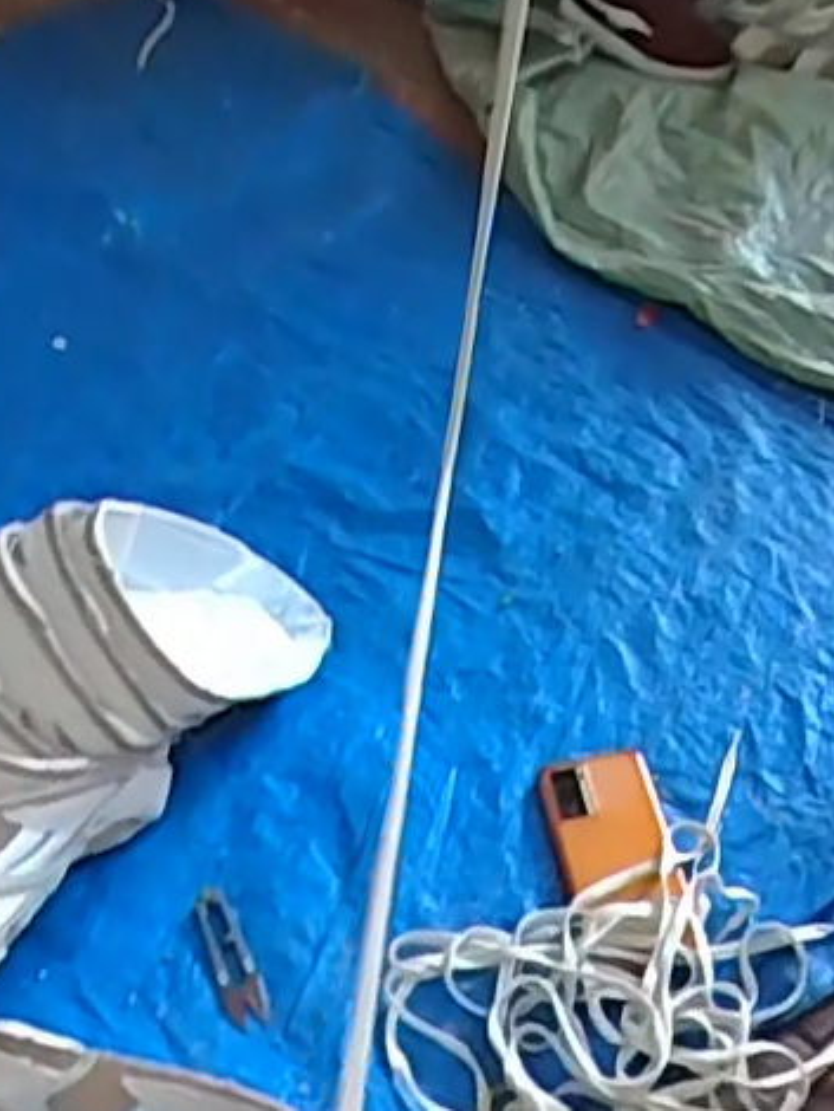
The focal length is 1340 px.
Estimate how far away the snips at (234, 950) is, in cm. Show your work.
Endpoints: (206, 889), (250, 1022)
Actual size ≈ 8.8 cm
Size in the image = √((250 − 206)² + (1022 − 889)²) = 140 px
Distance = focal length × actual size ÷ size in the image = 1340 × 8.8 ÷ 140 = 84.2 cm
